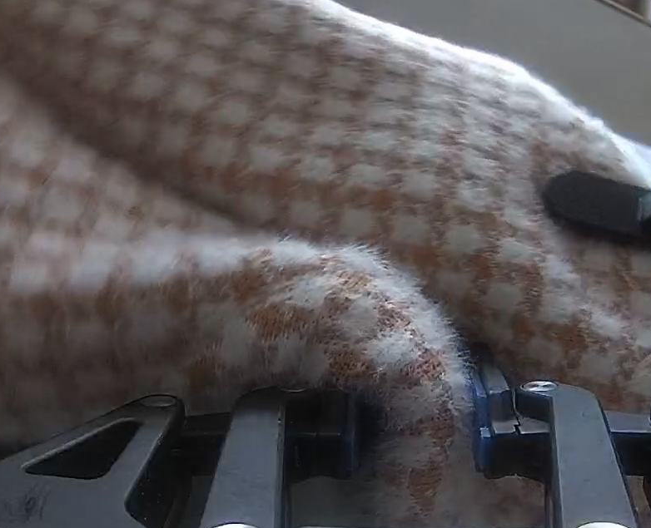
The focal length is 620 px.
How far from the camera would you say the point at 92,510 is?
72mm

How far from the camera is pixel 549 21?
136.2cm

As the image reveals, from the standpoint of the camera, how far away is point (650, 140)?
1.519 m

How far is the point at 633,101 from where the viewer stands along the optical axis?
57.55 inches
